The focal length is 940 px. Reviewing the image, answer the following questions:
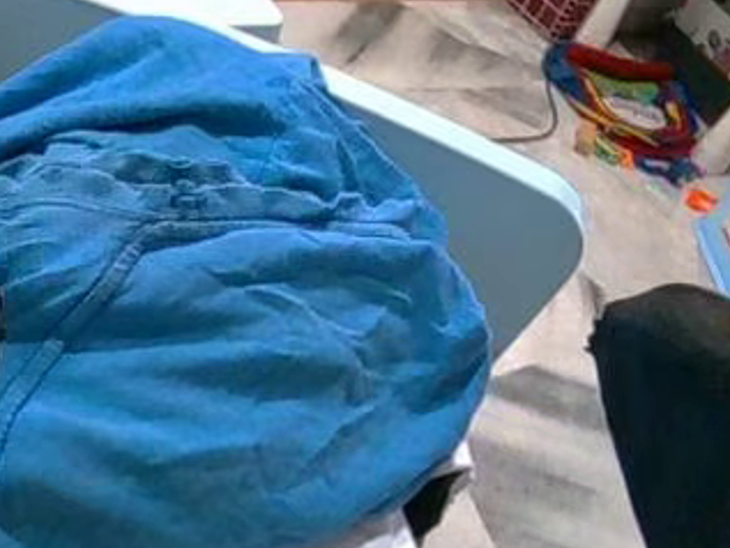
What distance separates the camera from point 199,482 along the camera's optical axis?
29.7 cm

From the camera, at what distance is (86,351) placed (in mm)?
300

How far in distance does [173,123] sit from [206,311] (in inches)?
3.38

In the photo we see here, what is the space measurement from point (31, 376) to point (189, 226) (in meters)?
0.078

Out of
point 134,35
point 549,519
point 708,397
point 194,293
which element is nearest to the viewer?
point 708,397

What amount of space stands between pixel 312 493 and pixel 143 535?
6.3cm

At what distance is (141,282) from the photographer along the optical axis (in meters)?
0.310

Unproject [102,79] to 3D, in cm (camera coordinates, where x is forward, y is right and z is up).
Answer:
(39.6, -11.3, 8.4)

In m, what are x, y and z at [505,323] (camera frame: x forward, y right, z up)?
(0.542, 0.076, -0.028)

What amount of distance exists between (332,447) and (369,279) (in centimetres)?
6.4

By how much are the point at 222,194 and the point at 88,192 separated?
0.161 ft

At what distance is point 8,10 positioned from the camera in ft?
1.633

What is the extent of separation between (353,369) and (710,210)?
5.283 feet

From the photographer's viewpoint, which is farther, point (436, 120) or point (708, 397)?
point (436, 120)

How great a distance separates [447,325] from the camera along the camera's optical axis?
1.189 ft

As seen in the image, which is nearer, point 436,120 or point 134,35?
point 134,35

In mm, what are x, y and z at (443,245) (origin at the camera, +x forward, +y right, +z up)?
(399, 31, 11)

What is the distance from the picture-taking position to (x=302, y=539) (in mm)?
323

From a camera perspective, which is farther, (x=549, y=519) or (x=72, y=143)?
(x=549, y=519)

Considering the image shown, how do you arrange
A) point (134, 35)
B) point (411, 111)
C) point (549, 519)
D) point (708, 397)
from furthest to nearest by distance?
point (549, 519) → point (411, 111) → point (134, 35) → point (708, 397)

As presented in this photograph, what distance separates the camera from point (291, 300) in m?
0.333

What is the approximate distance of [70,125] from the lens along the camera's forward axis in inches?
13.52

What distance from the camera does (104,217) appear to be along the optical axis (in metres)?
0.314
